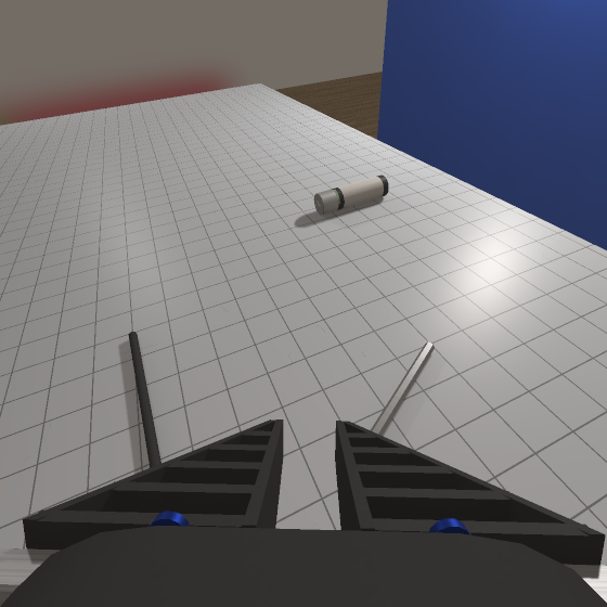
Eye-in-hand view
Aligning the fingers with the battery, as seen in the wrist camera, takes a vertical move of 0.10m up.
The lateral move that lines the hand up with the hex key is 0.04m to the right.
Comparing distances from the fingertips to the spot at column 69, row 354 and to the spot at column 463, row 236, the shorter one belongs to the spot at column 69, row 354.
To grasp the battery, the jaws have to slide right.
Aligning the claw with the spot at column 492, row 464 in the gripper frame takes 0.07m to the right and 0.03m down.
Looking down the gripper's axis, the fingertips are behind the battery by 0.21m.
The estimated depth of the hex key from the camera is 0.15m.
